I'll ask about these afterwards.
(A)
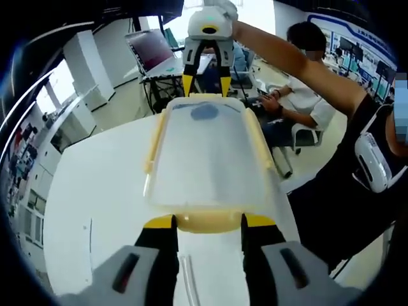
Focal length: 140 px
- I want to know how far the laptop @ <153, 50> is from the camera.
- 480 mm.
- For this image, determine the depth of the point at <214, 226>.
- 107 mm.
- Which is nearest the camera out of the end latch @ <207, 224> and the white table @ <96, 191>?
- The end latch.
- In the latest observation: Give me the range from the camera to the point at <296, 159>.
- 1161 mm.
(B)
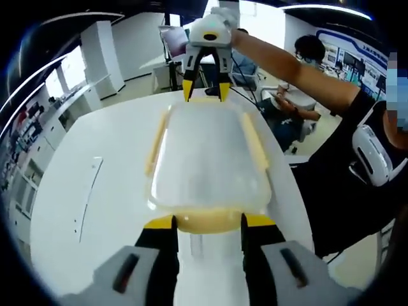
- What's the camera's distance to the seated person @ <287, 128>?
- 796 mm.
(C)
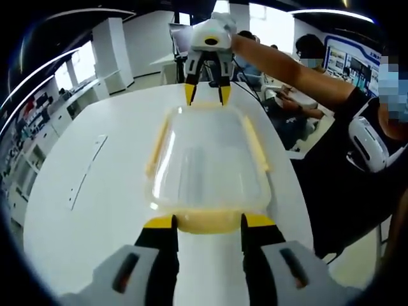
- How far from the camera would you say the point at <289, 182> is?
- 248 mm.
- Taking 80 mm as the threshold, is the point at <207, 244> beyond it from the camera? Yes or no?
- Yes.
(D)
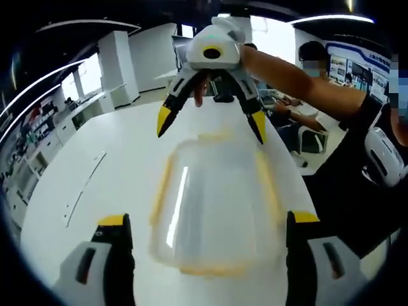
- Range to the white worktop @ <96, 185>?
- 268 mm.
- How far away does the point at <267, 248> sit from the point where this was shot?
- 153 mm.
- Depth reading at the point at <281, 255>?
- 137 mm.
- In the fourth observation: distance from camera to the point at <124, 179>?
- 283 mm.
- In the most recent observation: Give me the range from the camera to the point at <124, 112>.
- 673 mm.
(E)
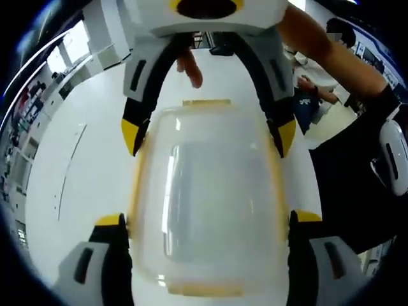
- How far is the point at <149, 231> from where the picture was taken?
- 158 mm.
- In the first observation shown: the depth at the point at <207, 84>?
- 1582 mm.
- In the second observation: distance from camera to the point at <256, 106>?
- 508 mm.
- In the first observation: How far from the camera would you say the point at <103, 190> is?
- 335 mm.
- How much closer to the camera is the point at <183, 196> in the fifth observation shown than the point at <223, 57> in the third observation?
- 44 mm.
